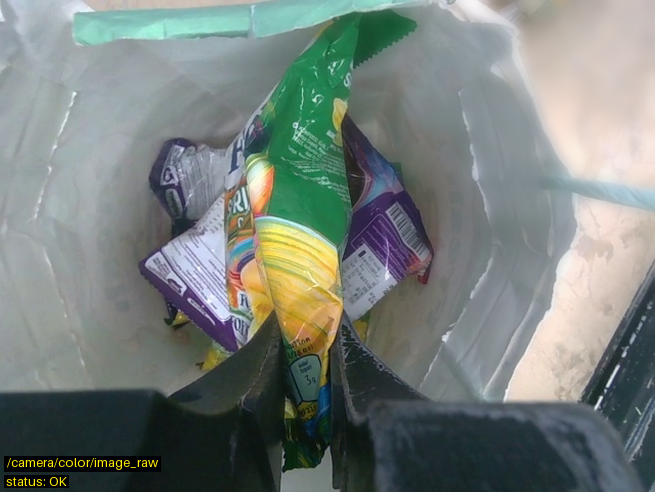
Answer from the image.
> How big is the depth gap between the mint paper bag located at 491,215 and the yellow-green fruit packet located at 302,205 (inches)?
approx. 2.6 in
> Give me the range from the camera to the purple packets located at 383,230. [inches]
approx. 9.3 in
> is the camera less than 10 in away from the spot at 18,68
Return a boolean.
true
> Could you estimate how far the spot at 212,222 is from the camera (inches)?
approx. 9.3 in
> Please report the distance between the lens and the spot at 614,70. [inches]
approx. 16.9 in
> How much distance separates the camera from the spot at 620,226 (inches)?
approx. 17.3 in
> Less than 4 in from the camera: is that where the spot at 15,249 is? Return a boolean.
false
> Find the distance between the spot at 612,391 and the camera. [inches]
approx. 17.3 in
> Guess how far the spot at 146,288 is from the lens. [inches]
approx. 9.6 in
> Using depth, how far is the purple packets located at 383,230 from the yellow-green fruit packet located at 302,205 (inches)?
approx. 4.8 in
